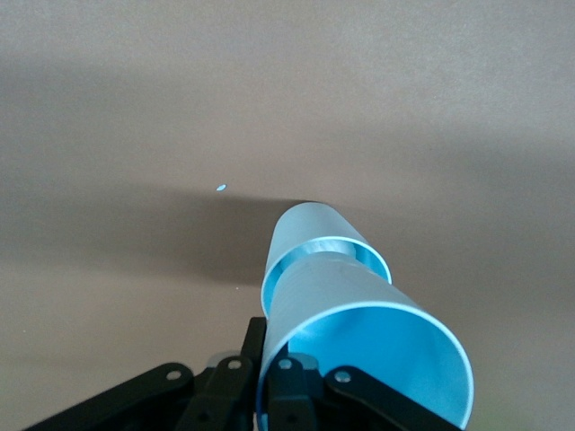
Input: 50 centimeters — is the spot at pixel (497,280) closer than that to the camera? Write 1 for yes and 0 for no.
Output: 1
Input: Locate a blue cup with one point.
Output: (359,355)
